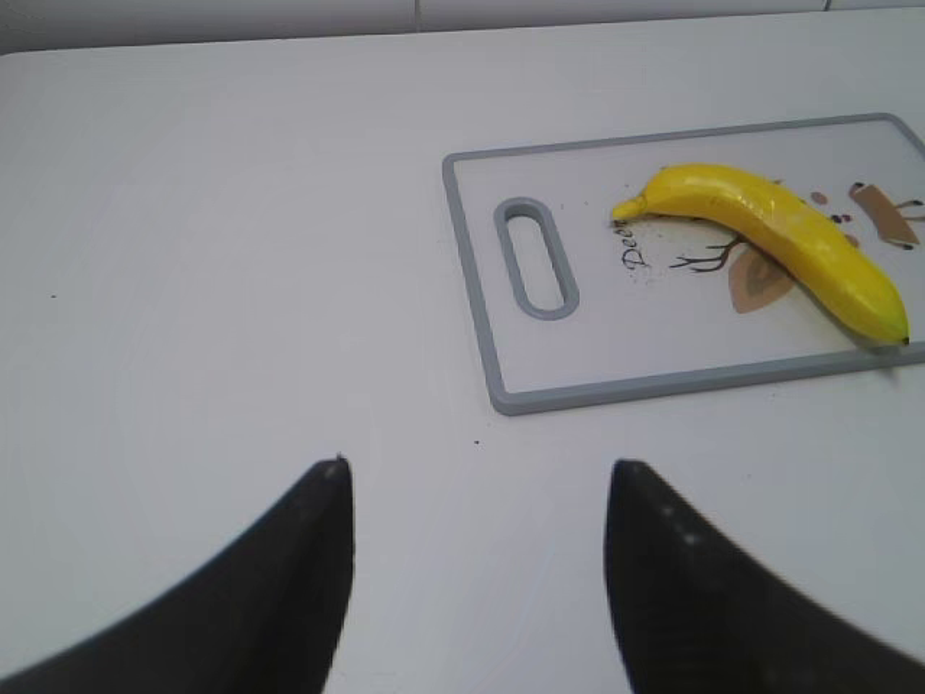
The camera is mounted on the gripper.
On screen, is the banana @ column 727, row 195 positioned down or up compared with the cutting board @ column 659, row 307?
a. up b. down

a

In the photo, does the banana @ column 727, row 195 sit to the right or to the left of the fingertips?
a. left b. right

b

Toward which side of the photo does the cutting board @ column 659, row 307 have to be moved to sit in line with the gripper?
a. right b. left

b

